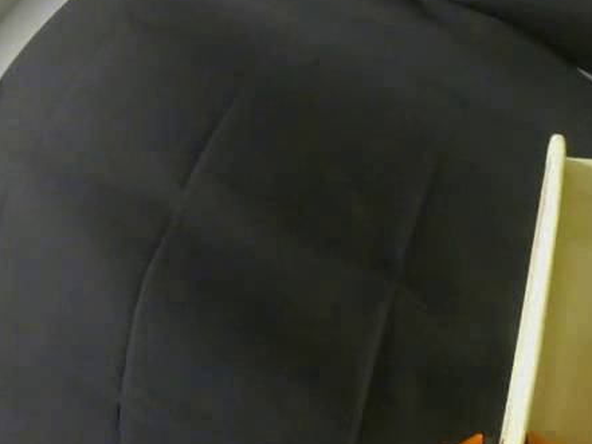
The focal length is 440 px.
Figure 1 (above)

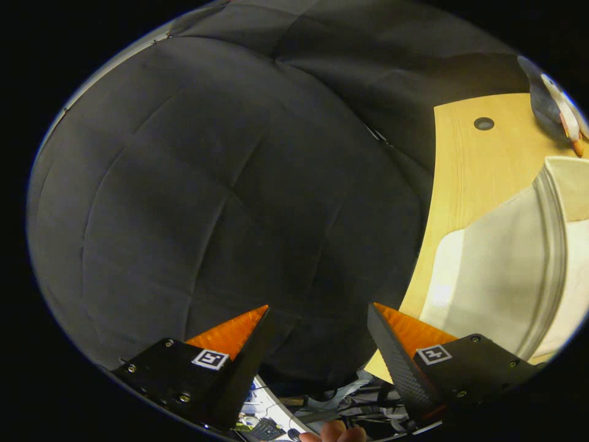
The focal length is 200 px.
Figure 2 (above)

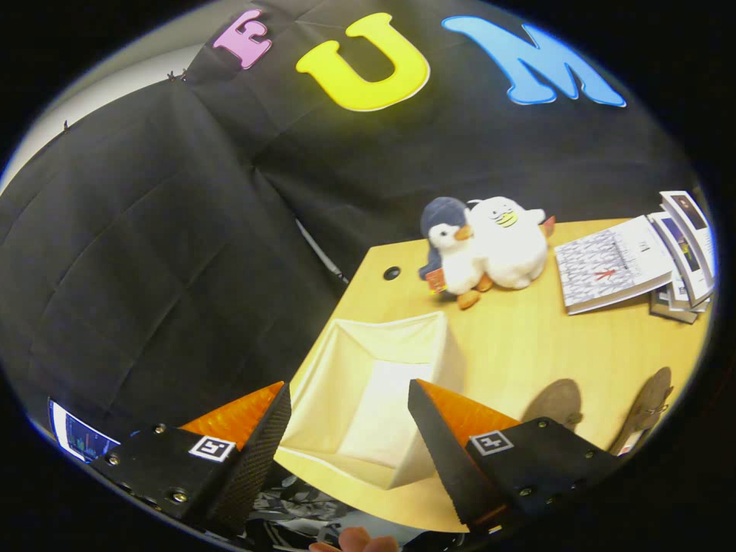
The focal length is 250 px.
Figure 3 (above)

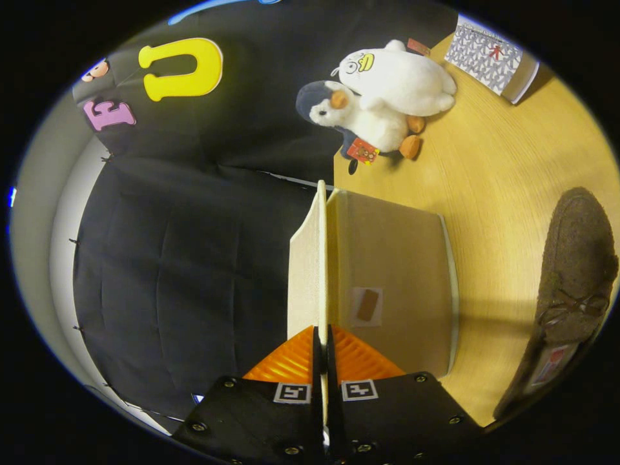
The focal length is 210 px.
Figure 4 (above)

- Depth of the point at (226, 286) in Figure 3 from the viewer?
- 30.8 inches
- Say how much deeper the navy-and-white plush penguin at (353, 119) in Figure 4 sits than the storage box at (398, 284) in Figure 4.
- 4.6 inches
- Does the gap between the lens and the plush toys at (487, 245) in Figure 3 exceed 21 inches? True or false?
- false
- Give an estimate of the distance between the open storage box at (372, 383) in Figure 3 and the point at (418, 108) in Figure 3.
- 27.3 inches
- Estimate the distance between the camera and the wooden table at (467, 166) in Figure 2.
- 11.6 inches
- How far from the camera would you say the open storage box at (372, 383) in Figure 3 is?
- 17.6 inches
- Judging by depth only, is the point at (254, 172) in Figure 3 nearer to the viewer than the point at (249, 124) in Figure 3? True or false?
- false
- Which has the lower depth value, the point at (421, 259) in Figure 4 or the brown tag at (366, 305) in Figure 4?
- the brown tag at (366, 305) in Figure 4
